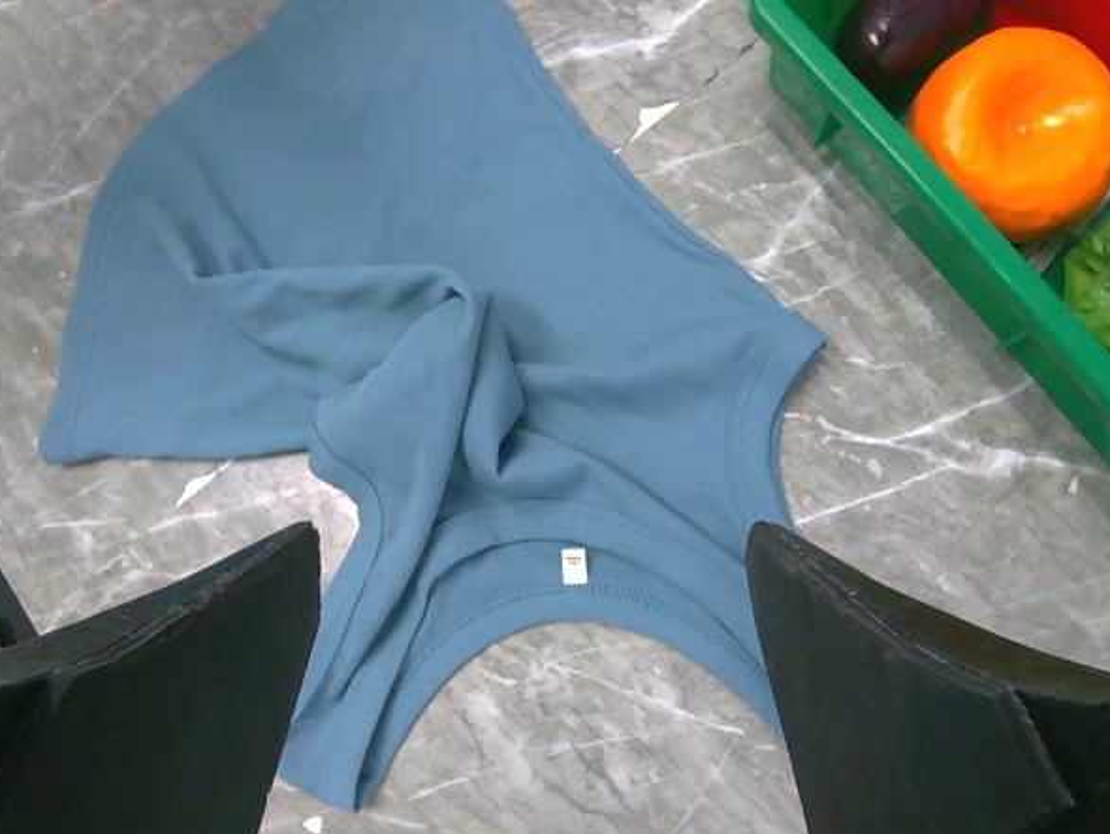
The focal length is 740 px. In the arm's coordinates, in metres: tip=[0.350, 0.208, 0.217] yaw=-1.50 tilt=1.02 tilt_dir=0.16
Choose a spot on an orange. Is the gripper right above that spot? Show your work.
Orange: pixel (1022, 121)
Where the gripper would land: (606, 547)
Offset right in the image ≈ 0.171 m
Offset up in the image ≈ 0.169 m
Image right, in the arm's axes = (cos(yaw), sin(yaw)) = (cos(-1.50), sin(-1.50)) = (0.071, -0.997)
Image up, in the arm's axes = (-sin(yaw), cos(yaw)) = (0.997, 0.071)
Move = offset right × image right + offset up × image up = 0.171 × (0.071, -0.997) + 0.169 × (0.997, 0.071) = (0.181, -0.158) m
Goal = tip + move = (0.350, 0.208) + (0.181, -0.158) = (0.531, 0.050) m
Distance to move = √(0.181² + (-0.158)²) = 0.240 m
Lined up (within 0.02 m)? 0.240 ≥ 0.02, so no
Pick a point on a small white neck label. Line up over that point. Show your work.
Small white neck label: pixel (574, 573)
Where the gripper would land: (606, 547)
Offset right in the image ≈ -0.015 m
Offset up in the image ≈ -0.012 m
Image right, in the arm's axes = (cos(yaw), sin(yaw)) = (cos(-1.50), sin(-1.50)) = (0.071, -0.997)
Image up, in the arm's axes = (-sin(yaw), cos(yaw)) = (0.997, 0.071)
Move = offset right × image right + offset up × image up = -0.015 × (0.071, -0.997) + (-0.012) × (0.997, 0.071) = (-0.013, 0.014) m
Goal = tip + move = (0.350, 0.208) + (-0.013, 0.014) = (0.337, 0.222) m
Distance to move = √((-0.013)² + 0.014²) = 0.019 m
Lined up before the move (within 0.02 m)? 0.019 < 0.02, so yes
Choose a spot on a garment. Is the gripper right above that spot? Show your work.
Garment: pixel (396, 164)
Where the gripper would land: (606, 547)
Offset right in the image ≈ -0.109 m
Offset up in the image ≈ 0.196 m
Image right, in the arm's axes = (cos(yaw), sin(yaw)) = (cos(-1.50), sin(-1.50)) = (0.071, -0.997)
Image up, in the arm's axes = (-sin(yaw), cos(yaw)) = (0.997, 0.071)
Move = offset right × image right + offset up × image up = -0.109 × (0.071, -0.997) + 0.196 × (0.997, 0.071) = (0.188, 0.123) m
Goal = tip + move = (0.350, 0.208) + (0.188, 0.123) = (0.538, 0.331) m
Distance to move = √(0.188² + 0.123²) = 0.225 m
Lined up (within 0.02 m)? 0.225 ≥ 0.02, so no
